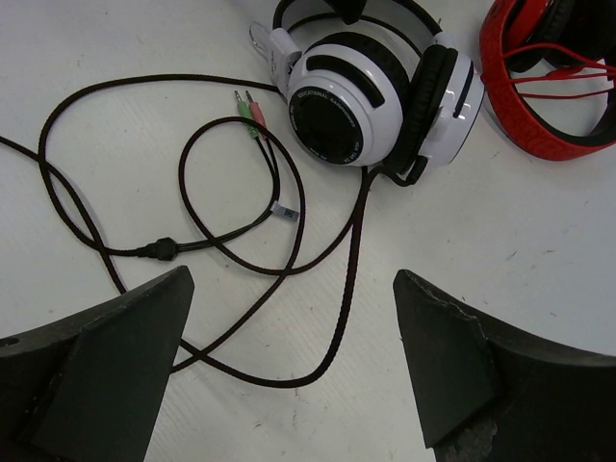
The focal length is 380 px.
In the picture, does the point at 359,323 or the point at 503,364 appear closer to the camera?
the point at 503,364

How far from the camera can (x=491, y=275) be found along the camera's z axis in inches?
13.13

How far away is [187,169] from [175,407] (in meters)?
0.18

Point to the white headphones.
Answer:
(365,91)

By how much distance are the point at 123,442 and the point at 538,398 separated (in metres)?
0.10

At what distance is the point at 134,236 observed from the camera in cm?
27.8

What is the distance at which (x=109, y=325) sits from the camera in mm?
88

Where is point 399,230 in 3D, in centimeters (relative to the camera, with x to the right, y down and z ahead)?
(7.9, -0.5, 32.7)

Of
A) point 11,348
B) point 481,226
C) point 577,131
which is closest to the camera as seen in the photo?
point 11,348

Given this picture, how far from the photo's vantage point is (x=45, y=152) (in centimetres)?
28.1

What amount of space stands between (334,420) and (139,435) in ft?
0.64

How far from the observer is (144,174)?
29.3 centimetres

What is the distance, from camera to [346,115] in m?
0.26

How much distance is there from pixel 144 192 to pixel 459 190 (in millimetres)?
275

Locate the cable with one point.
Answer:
(353, 241)

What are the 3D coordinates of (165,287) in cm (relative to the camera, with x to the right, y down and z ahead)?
(-4.7, 1.6, 12.3)

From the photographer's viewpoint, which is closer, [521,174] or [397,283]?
[397,283]

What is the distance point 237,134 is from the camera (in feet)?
1.05

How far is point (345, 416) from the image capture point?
10.81 inches
